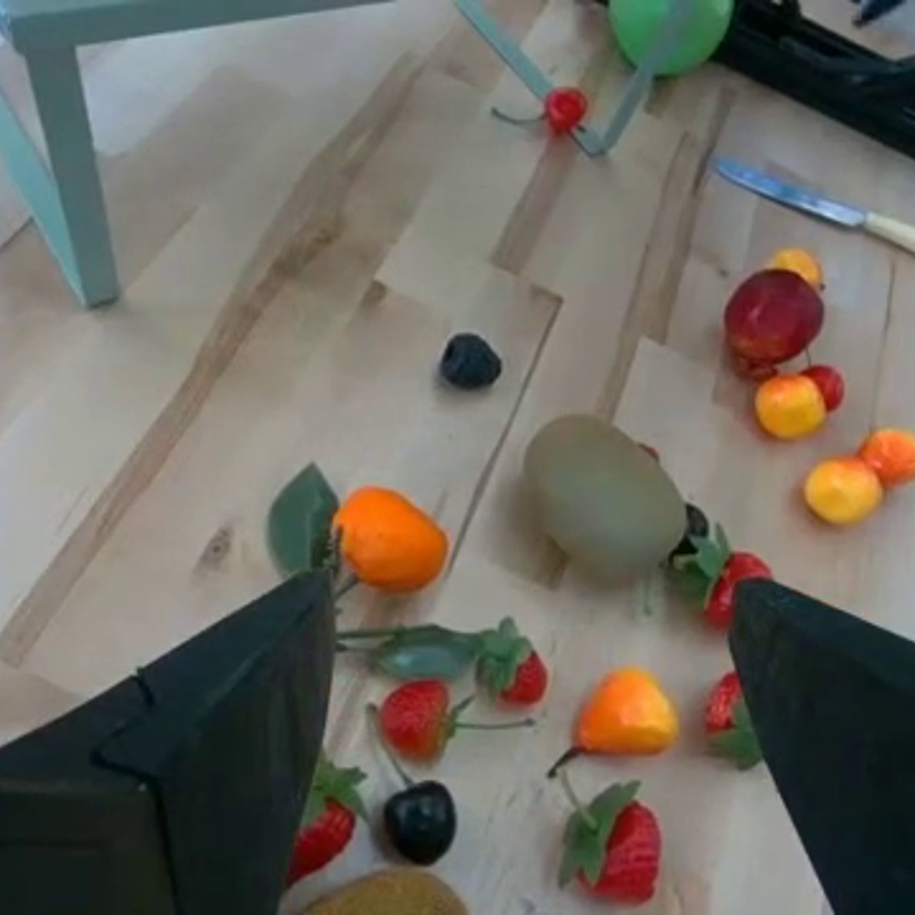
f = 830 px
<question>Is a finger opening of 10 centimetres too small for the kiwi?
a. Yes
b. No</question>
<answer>b</answer>
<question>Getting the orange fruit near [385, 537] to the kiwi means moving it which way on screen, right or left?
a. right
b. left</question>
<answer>a</answer>
